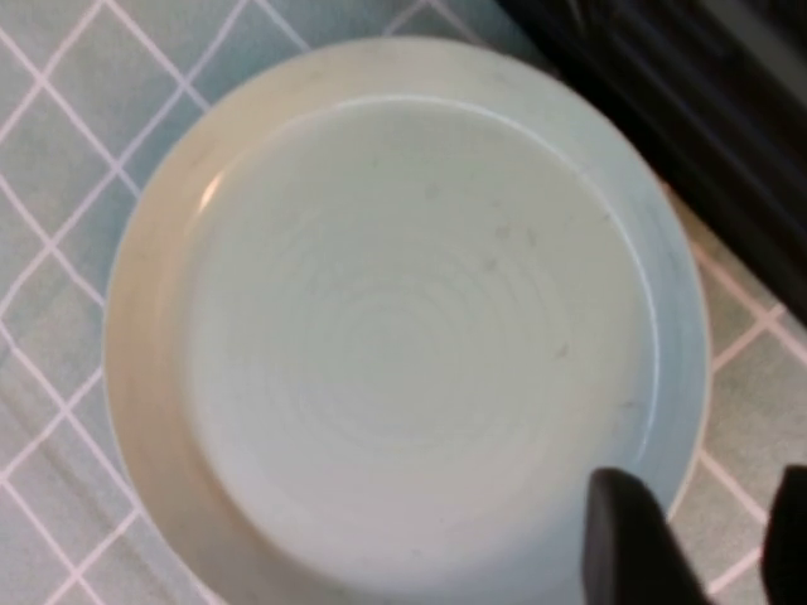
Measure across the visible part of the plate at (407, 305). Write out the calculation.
True span ≈ 21.0 cm
Opposite edges: (106, 322), (704, 322)
Span in pixels = 704 - 106 = 598 px
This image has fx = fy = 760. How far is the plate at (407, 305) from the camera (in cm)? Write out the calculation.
Distance = focal length · true span / span in pixels = 760 · 21.0 / 598 = 26.7 cm
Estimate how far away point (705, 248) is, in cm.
25.3
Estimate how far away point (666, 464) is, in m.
0.24
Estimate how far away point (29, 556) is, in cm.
33.4
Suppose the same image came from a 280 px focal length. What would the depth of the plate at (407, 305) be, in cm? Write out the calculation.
Distance = focal length · true span / span in pixels = 280 · 21.0 / 598 = 9.8 cm
